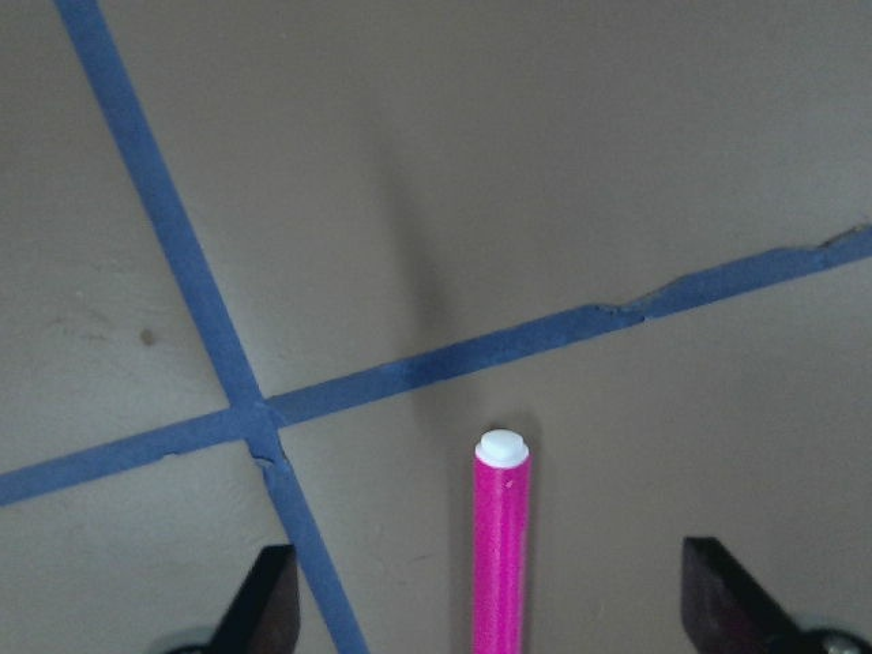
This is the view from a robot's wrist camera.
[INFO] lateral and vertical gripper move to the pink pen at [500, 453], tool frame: 5 millimetres to the right / 22 millimetres up.
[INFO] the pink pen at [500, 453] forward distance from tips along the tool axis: 20 millimetres.
